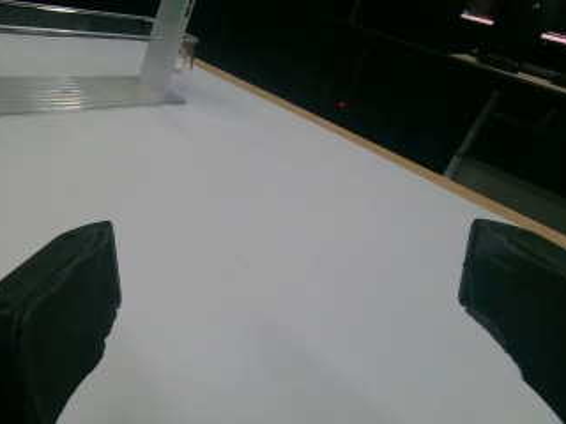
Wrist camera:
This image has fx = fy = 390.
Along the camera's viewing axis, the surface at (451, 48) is 58.5 in out.
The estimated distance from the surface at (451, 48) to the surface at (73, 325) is 66.7 in.
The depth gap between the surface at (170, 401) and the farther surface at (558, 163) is 52.8 in.
